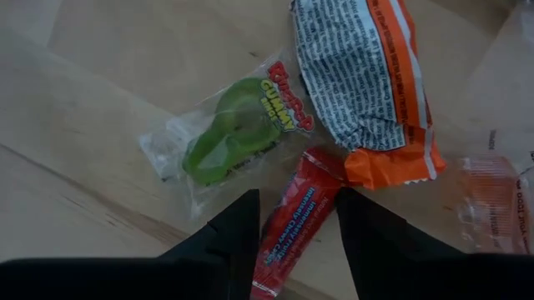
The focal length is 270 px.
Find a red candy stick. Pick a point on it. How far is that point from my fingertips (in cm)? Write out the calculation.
Where the fingertips would meet: at (295, 197), depth ≈ 10.9 cm
Red candy stick: at (294, 218), depth ≈ 10.3 cm
Ahead = object depth − fingertip depth = 10.3 − 10.9 = -0.6 cm
Right of the fingertips ≈ -0.1 cm
Down from the fingertips ≈ 0.7 cm
Straight-line distance = √(ahead² + right² + down²) = √((-0.6)² + (-0.1)² + 0.7²) = 0.9 cm
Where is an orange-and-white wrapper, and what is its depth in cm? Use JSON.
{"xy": [366, 92], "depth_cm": 9.0}
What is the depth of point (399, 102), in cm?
8.6
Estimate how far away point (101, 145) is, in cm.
11.3
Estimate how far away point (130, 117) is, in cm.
11.0
